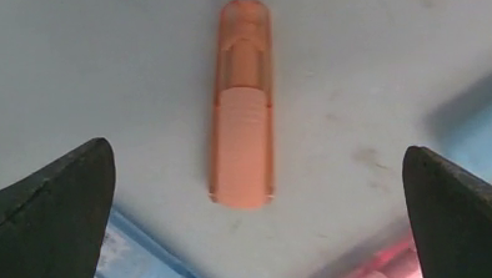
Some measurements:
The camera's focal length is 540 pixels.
[request] What's the distance from my viewpoint to the orange marker located at (242, 104) (millimetres)? A rough figure will do.
[reply] The range from the camera to the orange marker located at (242, 104) is 215 millimeters.
[request] Where along the depth axis is pixel (134, 18), counting from the camera (millimetres)? A rough figure will do.
[reply] In this image, the depth of pixel (134, 18) is roughly 226 millimeters.
[request] Please tell me the depth of pixel (274, 167) as seen from the camera. (Unit: millimetres) A rough figure will do.
[reply] The estimated depth of pixel (274, 167) from the camera is 225 millimeters.
